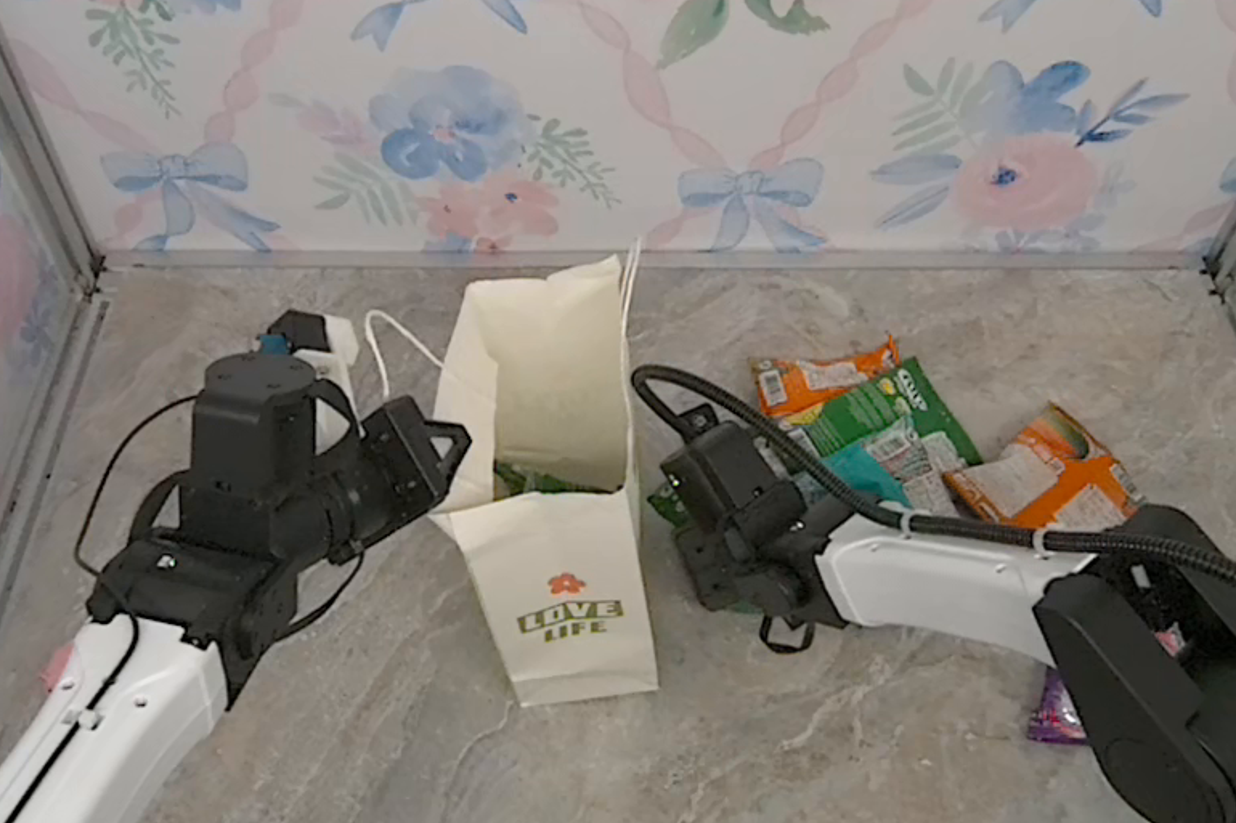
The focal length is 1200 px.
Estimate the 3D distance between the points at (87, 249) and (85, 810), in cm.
88.5
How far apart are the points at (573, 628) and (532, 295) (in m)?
0.240
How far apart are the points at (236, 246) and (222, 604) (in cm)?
76.2
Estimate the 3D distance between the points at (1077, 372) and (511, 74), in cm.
60.4
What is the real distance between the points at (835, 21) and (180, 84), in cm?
59.9
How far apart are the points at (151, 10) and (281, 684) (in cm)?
59.0
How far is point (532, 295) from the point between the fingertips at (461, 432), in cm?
12.4
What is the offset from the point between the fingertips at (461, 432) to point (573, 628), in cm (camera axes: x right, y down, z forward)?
7.5, 14.1, 4.5
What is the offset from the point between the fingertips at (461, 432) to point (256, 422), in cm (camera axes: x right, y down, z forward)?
-7.8, -1.4, -21.9
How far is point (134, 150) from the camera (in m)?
1.163
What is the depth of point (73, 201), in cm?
120.2
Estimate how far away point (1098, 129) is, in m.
1.156
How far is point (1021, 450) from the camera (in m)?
1.034
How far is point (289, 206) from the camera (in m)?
1.227
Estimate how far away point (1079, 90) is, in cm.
112.7
